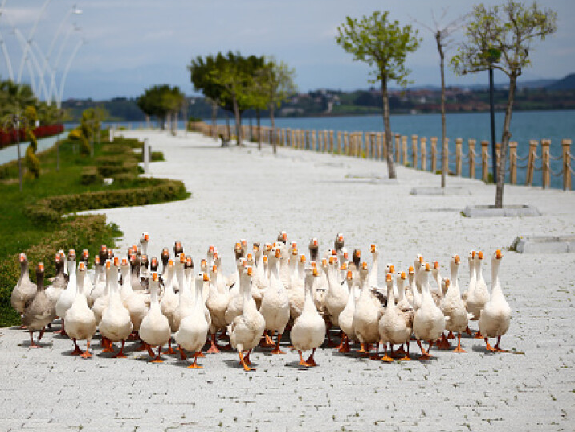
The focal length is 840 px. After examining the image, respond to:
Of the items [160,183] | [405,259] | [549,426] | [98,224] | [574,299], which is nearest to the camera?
[549,426]

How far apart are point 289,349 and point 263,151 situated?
4346cm

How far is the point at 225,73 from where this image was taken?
2266 inches

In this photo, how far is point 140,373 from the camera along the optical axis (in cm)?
753

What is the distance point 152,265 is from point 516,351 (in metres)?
3.82

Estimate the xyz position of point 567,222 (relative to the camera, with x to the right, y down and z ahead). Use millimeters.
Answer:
(5713, 128, 17386)

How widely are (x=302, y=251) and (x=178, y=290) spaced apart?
553 cm

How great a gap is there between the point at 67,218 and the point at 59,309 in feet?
31.7

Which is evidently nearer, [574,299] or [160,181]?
[574,299]

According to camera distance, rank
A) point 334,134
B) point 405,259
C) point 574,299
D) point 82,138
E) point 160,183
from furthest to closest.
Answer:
point 334,134
point 82,138
point 160,183
point 405,259
point 574,299

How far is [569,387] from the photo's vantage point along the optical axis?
707 centimetres

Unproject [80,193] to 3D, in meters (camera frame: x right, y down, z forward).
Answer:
(-5.53, -0.60, 22.11)

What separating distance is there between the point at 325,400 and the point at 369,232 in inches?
382

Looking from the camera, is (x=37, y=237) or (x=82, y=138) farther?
(x=82, y=138)

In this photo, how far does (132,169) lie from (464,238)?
16999 mm

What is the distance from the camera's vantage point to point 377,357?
26.4 feet

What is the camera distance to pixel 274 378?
7418mm

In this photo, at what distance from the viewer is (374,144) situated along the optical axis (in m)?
42.1

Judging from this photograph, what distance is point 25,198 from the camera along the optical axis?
2233 cm

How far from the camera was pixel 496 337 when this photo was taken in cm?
865

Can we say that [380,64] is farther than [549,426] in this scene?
Yes

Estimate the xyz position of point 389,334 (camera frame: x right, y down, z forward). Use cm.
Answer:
(93, 108, 776)

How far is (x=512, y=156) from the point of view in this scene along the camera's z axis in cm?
2731
